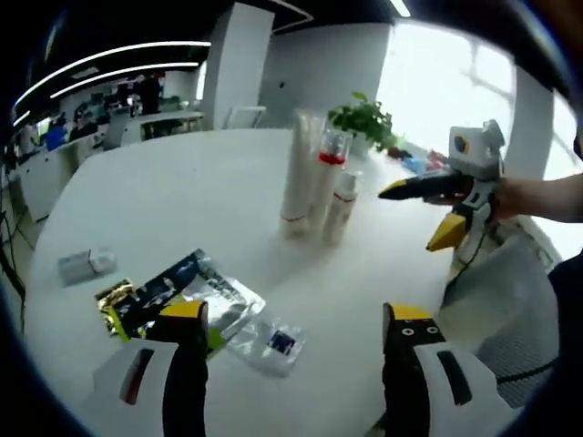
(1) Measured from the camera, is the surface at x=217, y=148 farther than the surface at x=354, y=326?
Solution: Yes.
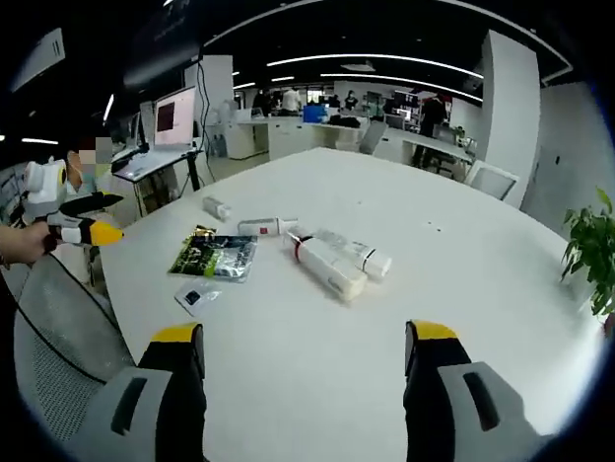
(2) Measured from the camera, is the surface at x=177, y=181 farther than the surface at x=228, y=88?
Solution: No.
